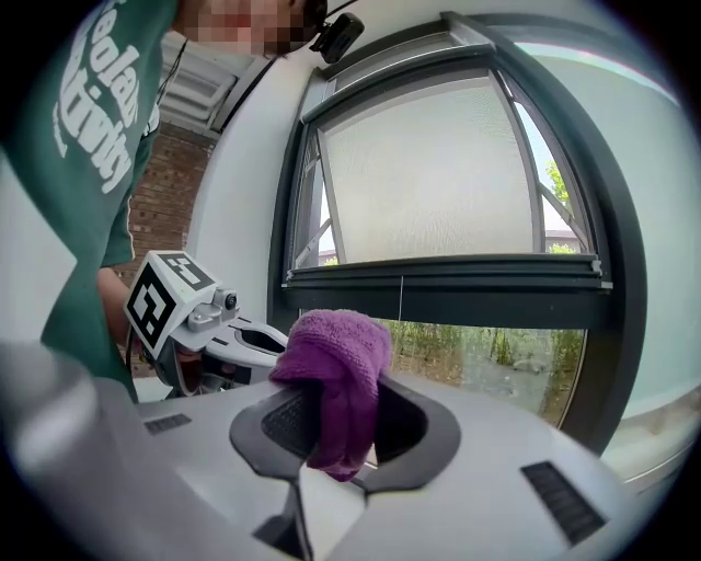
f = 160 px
**Checking: how far is the point at (403, 170) from my camera right now (centimetres)? Return JSON.**
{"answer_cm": 50.0}

**distance from camera to the point at (501, 232) (centimetres)? Return JSON.**
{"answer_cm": 38.5}

**In this picture, how far from the camera is the point at (379, 182) (centimetres)? Return JSON.**
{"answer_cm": 55.6}

